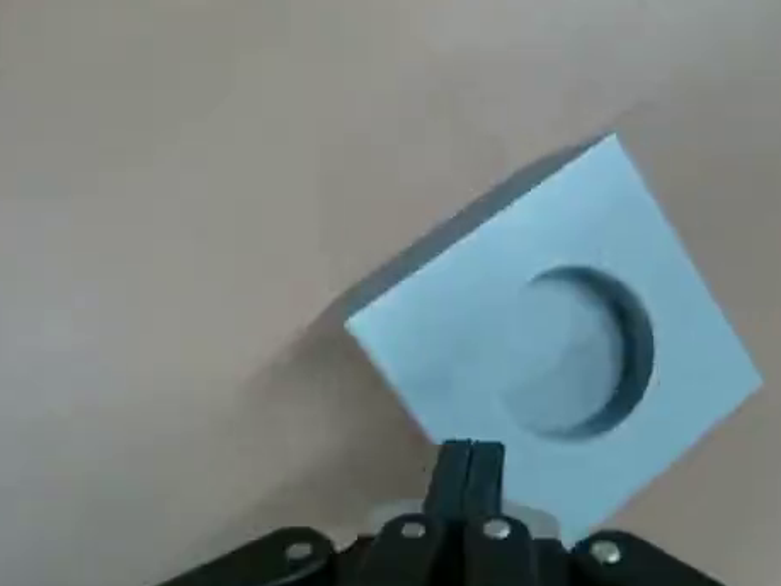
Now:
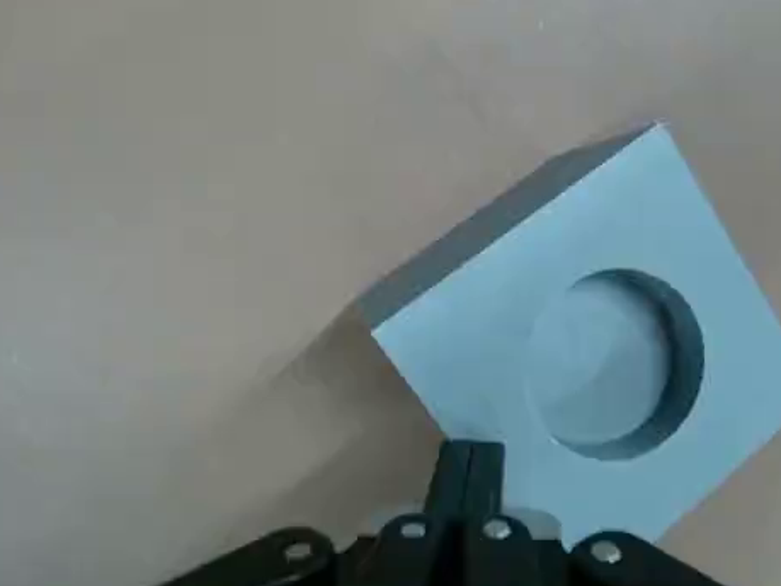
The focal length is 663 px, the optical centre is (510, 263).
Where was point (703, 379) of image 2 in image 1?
[654, 366]
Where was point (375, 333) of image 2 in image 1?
[348, 324]
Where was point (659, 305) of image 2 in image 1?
[613, 299]
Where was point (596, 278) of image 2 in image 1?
[555, 274]
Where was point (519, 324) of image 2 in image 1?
[482, 316]
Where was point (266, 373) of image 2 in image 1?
[249, 370]
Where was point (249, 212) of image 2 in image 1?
[232, 217]
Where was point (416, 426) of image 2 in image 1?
[392, 420]
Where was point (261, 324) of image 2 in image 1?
[244, 323]
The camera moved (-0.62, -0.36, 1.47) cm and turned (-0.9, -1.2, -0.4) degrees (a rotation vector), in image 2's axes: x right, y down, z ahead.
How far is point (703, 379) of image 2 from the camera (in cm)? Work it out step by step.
Match in image 1: (654, 366)
Lens distortion: small
Without the rotation = (654, 366) rotated by (0.9, 1.2, 0.4) degrees = (668, 357)
Disparity in x = 668 - 703 = -35 px
Pixels from centre = 668 - 510 = 158 px
Depth = (focal length * move right - pixels from centre * move ahead) / disparity = (663 * (-0.62) - 158 * 1.47) / (-35) = (-411.06 - 232.26) / (-35) = -643.32 / (-35) = 18.4 cm
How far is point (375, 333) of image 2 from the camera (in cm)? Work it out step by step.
Match in image 1: (348, 324)
Lens distortion: small
Without the rotation = (348, 324) rotated by (0.9, 1.2, 0.4) degrees = (362, 312)
Disparity in y = 312 - 333 = -21 px
Pixels from centre = 312 - 263 = 49 px
Depth = (focal length * move down - pixels from centre * move ahead) / disparity = (663 * (-0.36) - 49 * 1.47) / (-21) = (-238.68 - 72.03) / (-21) = -310.71 / (-21) = 14.8 cm
